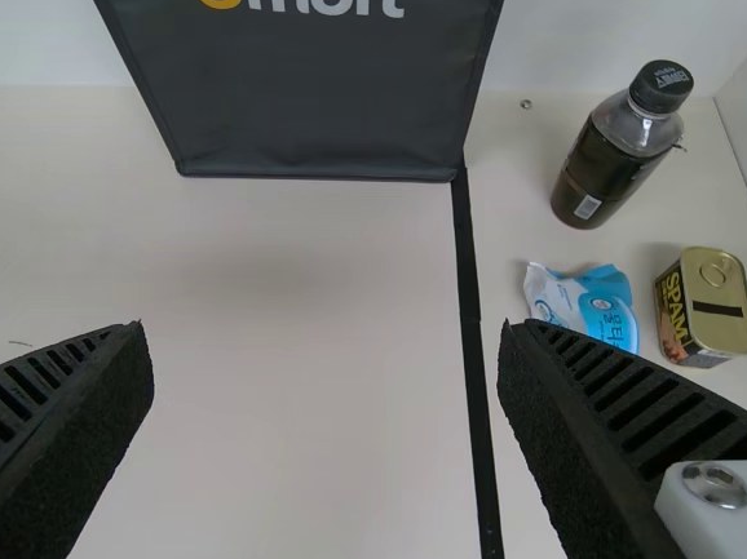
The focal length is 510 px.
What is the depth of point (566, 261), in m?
0.498
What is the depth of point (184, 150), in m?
0.507
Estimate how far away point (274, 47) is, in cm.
40.0
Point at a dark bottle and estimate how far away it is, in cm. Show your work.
Pixel: (632, 129)
Edges: (557, 216), (685, 69)
Size in the image = sqrt((685 - 557)^2 + (216 - 69)^2) = 195 px
Physical size: about 16.7 cm
Depth = focal length * physical size / size in the image = 510 * 16.7 / 195 = 43.7 cm
